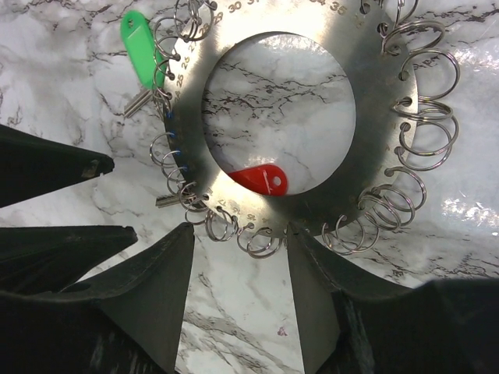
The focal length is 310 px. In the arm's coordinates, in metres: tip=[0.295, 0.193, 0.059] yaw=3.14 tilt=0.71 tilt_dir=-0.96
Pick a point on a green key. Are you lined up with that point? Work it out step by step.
Green key: pixel (137, 38)
Where the gripper would land if lowered straight down: (269, 204)
Error right in the image ≈ -0.090 m
Error up in the image ≈ 0.097 m
Image right, in the arm's axes = (cos(yaw), sin(yaw)) = (cos(3.14), sin(3.14)) = (-1.000, 0.002)
Image up, in the arm's axes = (-sin(yaw), cos(yaw)) = (-0.002, -1.000)
Move = error right · image right + error up · image up = -0.090 · (-1.000, 0.002) + 0.097 · (-0.002, -1.000) = (0.090, -0.097) m
Target = tip + move = (0.295, 0.193) + (0.090, -0.097) = (0.385, 0.096) m
Length of the move = √(0.090² + (-0.097)²) = 0.132 m
Lined up (within 0.02 m)? 0.132 ≥ 0.02, so no
